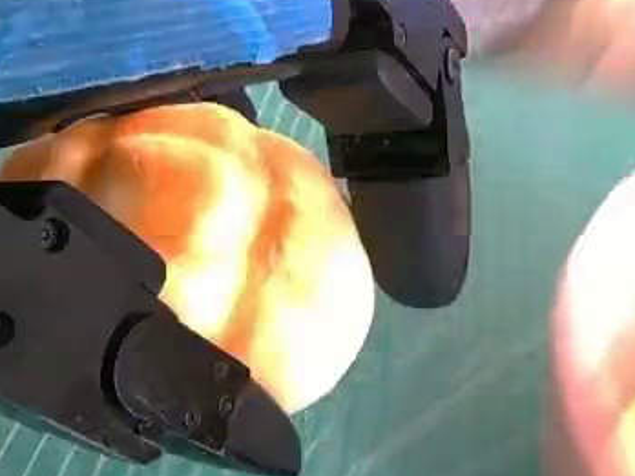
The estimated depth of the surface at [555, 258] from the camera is 12.4 in.
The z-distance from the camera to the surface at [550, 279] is 12.0 in.
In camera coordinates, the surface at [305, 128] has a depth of 14.1 in.
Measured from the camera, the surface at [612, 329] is 8.3 in away.
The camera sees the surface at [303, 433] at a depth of 9.3 in.
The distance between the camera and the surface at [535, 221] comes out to 13.0 in.
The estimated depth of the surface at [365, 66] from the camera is 5.0 in.
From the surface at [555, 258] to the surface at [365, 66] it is 8.5 in.
